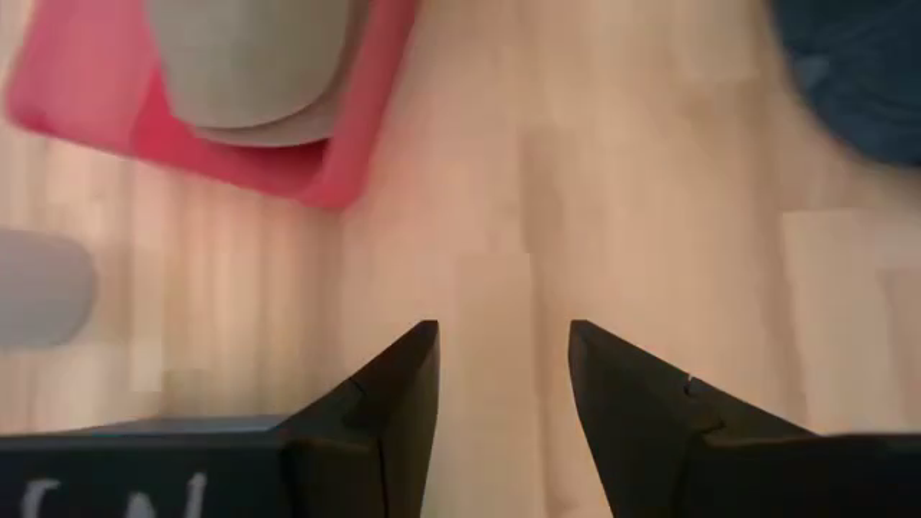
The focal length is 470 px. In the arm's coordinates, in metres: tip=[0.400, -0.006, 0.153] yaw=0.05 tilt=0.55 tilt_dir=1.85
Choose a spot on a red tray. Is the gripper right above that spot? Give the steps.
Red tray: pixel (87, 107)
Going straight down, the gripper lands at: (523, 349)
Offset right in the image ≈ -0.271 m
Offset up in the image ≈ 0.152 m
Image right, in the arm's axes = (cos(yaw), sin(yaw)) = (cos(0.05), sin(0.05)) = (0.999, 0.050)
Image up, in the arm's axes = (-sin(yaw), cos(yaw)) = (-0.050, 0.999)
Move = offset right × image right + offset up × image up = -0.271 × (0.999, 0.050) + 0.152 × (-0.050, 0.999) = (-0.278, 0.138) m
Target = tip + move = (0.400, -0.006) + (-0.278, 0.138) = (0.122, 0.132) m
Distance to move = √((-0.278)² + 0.138²) = 0.310 m
Lined up (within 0.02 m)? 0.310 ≥ 0.02, so no
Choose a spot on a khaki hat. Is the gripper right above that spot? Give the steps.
Khaki hat: pixel (246, 65)
Going straight down, the gripper lands at: (523, 349)
Offset right in the image ≈ -0.135 m
Offset up in the image ≈ 0.143 m
Image right, in the arm's axes = (cos(yaw), sin(yaw)) = (cos(0.05), sin(0.05)) = (0.999, 0.050)
Image up, in the arm's axes = (-sin(yaw), cos(yaw)) = (-0.050, 0.999)
Move = offset right × image right + offset up × image up = -0.135 × (0.999, 0.050) + 0.143 × (-0.050, 0.999) = (-0.142, 0.136) m
Target = tip + move = (0.400, -0.006) + (-0.142, 0.136) = (0.258, 0.130) m
Distance to move = √((-0.142)² + 0.136²) = 0.197 m
Lined up (within 0.02 m)? 0.197 ≥ 0.02, so no
